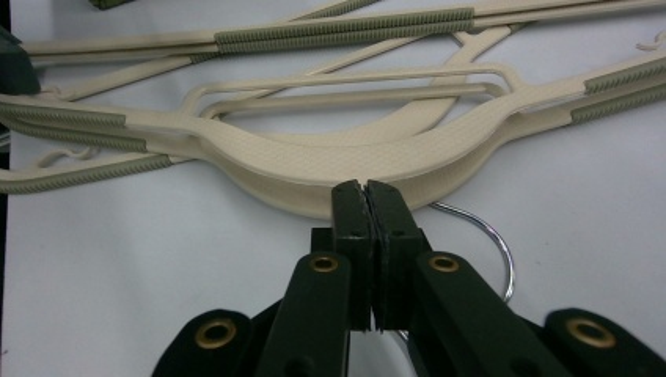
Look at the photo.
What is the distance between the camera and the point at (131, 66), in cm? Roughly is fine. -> 21 cm
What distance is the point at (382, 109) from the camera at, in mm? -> 177 mm
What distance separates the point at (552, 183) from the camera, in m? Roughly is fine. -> 0.15 m
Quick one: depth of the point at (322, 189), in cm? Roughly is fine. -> 11 cm
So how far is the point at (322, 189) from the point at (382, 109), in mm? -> 82 mm
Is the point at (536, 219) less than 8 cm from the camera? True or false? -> false
